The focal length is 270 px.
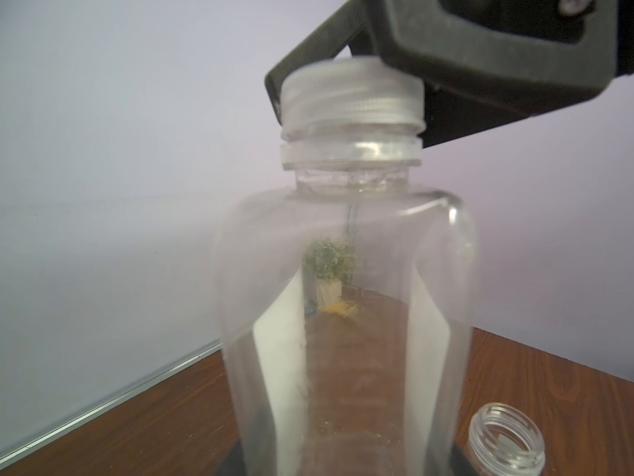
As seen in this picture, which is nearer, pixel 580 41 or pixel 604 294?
pixel 580 41

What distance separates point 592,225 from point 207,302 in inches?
30.32

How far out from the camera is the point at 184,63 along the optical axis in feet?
1.529

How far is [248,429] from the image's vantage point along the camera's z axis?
74mm

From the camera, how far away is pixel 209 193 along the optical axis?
0.529 m

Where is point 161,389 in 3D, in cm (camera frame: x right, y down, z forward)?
(-26.0, 23.9, 45.3)

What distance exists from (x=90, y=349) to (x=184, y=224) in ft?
0.739

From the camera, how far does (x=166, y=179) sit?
1.549 feet

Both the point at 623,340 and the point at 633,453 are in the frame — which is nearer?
the point at 633,453

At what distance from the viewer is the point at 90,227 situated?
410 mm

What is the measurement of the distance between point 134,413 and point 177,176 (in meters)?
0.356

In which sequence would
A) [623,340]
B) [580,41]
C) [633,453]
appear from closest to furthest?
1. [580,41]
2. [633,453]
3. [623,340]

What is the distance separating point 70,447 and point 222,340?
0.239 m

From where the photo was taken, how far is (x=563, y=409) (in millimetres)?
379

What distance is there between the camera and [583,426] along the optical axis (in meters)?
0.352

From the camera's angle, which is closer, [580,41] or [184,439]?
[580,41]

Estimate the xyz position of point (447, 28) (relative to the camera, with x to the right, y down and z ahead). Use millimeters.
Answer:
(29, -42, 59)

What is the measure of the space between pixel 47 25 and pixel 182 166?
0.196 m

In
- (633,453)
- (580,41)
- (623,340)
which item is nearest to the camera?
(580,41)

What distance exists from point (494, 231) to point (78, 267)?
771mm

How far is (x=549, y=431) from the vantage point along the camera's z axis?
34.7 centimetres

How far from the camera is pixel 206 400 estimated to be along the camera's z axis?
1.392 feet

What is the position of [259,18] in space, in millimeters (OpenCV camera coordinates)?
(-106, -389, 548)
